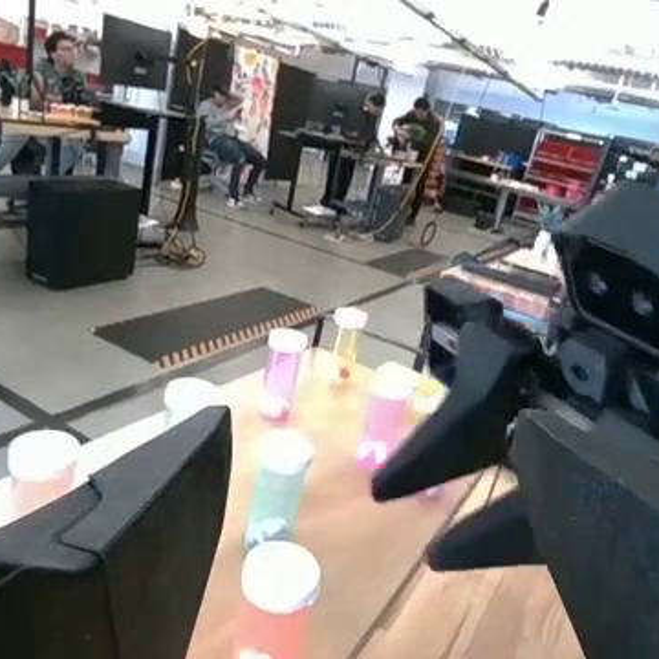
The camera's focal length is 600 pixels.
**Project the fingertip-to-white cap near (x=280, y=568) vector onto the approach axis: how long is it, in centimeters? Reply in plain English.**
About 6.8 cm.

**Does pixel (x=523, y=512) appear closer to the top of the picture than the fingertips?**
No.

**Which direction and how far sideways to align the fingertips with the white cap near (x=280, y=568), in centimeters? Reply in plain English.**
About 2.8 cm to the left, I think.

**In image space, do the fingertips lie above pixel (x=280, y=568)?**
Yes.

